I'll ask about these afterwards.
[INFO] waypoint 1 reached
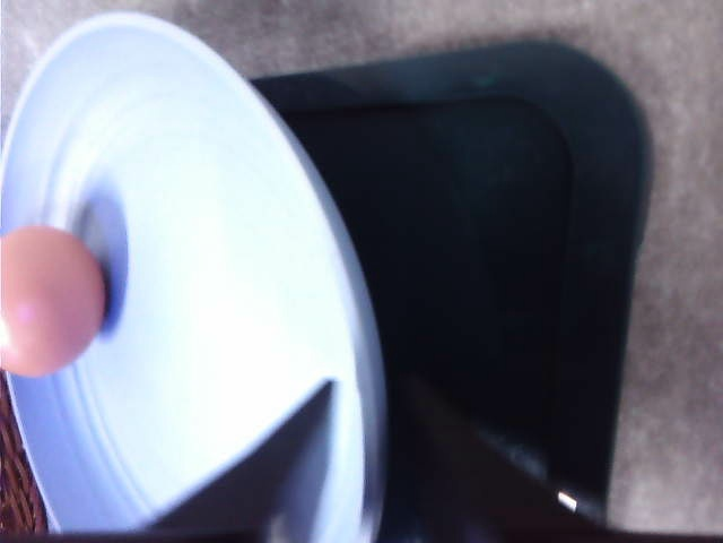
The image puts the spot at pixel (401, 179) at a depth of 0.12 m.
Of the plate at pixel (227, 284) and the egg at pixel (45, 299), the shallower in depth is the plate.
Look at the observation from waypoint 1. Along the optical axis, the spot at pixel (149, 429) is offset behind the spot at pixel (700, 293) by 0.10 m.
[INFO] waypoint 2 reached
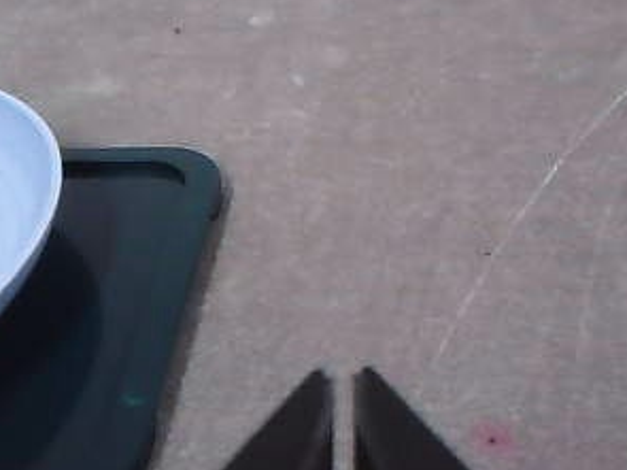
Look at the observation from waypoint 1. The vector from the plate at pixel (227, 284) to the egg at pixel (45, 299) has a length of 0.08 m.
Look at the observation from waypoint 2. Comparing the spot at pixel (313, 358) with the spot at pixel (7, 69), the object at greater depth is the spot at pixel (7, 69).
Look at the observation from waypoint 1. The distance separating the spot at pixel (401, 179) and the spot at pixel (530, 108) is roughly 0.03 m.
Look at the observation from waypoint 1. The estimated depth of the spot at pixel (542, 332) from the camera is 0.11 m.
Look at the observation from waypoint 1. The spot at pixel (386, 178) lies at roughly 0.12 m from the camera.
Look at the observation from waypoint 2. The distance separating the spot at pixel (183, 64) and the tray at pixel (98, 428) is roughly 0.21 m.
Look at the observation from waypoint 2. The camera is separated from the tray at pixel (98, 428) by 0.26 m.
